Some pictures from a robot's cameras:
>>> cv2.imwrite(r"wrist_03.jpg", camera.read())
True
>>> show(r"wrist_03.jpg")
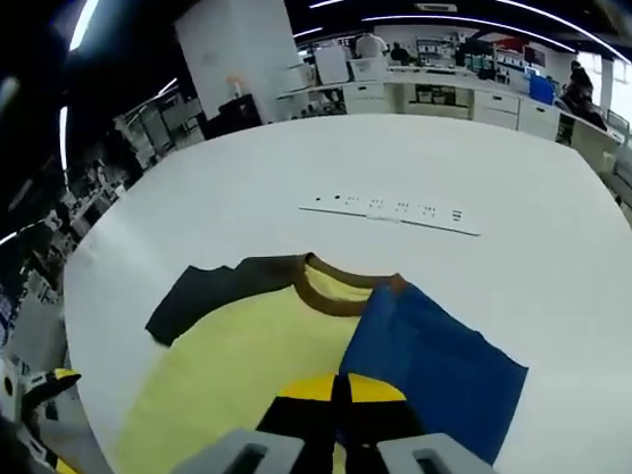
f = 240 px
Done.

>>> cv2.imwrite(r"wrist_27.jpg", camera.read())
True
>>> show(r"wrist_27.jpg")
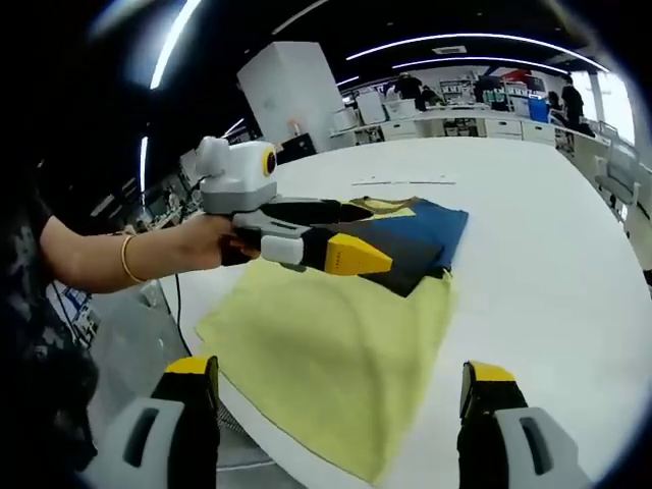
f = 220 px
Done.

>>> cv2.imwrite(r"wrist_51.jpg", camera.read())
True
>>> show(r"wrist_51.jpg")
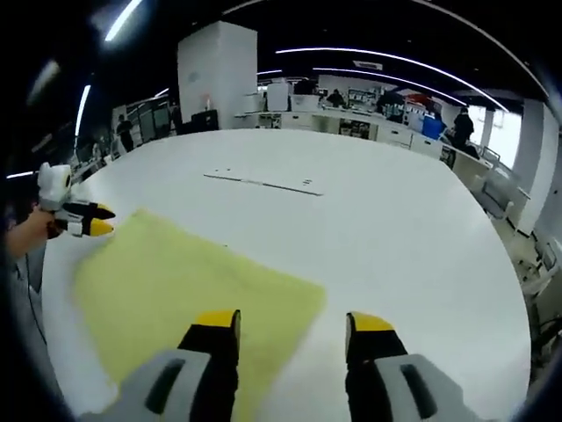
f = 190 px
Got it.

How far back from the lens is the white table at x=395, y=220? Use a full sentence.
The distance from the camera to the white table at x=395, y=220 is 10.3 inches.

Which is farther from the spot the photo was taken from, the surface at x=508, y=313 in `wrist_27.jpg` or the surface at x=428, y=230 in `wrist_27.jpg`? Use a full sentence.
Between the surface at x=508, y=313 in `wrist_27.jpg` and the surface at x=428, y=230 in `wrist_27.jpg`, the one lying at greater depth is the surface at x=428, y=230 in `wrist_27.jpg`.

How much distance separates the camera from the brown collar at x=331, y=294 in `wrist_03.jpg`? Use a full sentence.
By my estimate, the brown collar at x=331, y=294 in `wrist_03.jpg` is 10.4 inches from the camera.

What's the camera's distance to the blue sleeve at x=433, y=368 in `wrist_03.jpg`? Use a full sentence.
The blue sleeve at x=433, y=368 in `wrist_03.jpg` appears at a camera distance of 6.8 inches.

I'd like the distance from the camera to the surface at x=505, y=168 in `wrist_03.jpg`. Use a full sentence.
The photo places the surface at x=505, y=168 in `wrist_03.jpg` at a depth of 15.2 inches.

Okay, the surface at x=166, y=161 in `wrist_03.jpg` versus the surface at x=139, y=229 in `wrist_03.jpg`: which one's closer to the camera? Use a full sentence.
Comparing how far the surface at x=166, y=161 in `wrist_03.jpg` and the surface at x=139, y=229 in `wrist_03.jpg` are from the camera, the nearer is the surface at x=139, y=229 in `wrist_03.jpg`.

